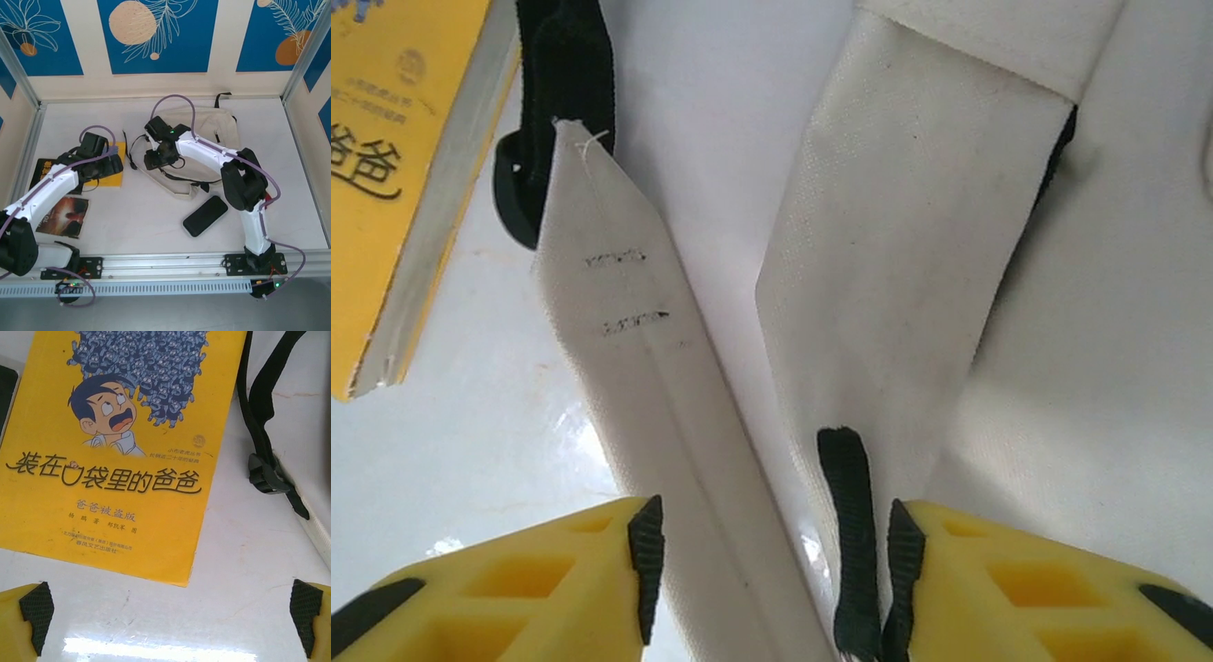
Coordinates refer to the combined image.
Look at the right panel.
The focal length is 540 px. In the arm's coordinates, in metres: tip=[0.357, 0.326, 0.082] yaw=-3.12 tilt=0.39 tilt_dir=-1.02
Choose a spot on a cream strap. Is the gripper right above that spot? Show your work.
Cream strap: pixel (649, 399)
Where the gripper would land: (811, 441)
Gap right in the picture: about -0.040 m
Gap up in the picture: about 0.011 m
Picture right, in the arm's axes = (cos(yaw), sin(yaw)) = (cos(-3.12), sin(-3.12)) = (-1.000, -0.022)
Picture up, in the arm's axes = (-sin(yaw), cos(yaw)) = (0.022, -1.000)
Move = gap right * picture right + gap up * picture up = -0.040 * (-1.000, -0.022) + 0.011 * (0.022, -1.000) = (0.040, -0.010) m
Goal = tip + move = (0.357, 0.326) + (0.040, -0.010) = (0.397, 0.316) m
Distance to move = sqrt(0.040^2 + (-0.010)^2) = 0.041 m
Lined up (within 0.02 m)? 0.041 >= 0.02, so no
